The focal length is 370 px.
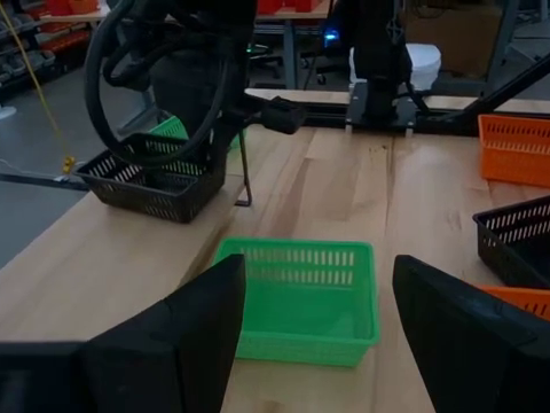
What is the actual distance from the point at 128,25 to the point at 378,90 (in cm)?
46.6

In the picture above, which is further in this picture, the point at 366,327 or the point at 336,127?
the point at 336,127

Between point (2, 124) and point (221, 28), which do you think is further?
point (2, 124)

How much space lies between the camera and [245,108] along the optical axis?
1.116 ft

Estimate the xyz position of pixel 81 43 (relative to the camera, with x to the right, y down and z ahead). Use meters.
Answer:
(-2.020, -1.712, 3.971)

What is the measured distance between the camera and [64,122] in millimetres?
3006

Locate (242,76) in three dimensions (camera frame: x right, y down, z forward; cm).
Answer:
(-2.9, -11.5, 33.1)

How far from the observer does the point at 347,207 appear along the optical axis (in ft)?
1.650

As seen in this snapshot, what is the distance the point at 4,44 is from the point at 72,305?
4216mm

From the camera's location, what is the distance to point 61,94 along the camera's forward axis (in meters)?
3.526

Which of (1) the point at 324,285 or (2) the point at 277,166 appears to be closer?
(1) the point at 324,285

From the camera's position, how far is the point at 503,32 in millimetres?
1916

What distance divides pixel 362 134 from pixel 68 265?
50.2 cm

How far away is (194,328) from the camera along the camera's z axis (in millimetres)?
65

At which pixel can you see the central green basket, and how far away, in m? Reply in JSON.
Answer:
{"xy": [301, 301], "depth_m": 0.381}

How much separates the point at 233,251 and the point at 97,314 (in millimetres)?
134

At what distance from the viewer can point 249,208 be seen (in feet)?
1.694

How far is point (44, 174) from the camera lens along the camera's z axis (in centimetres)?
236.4
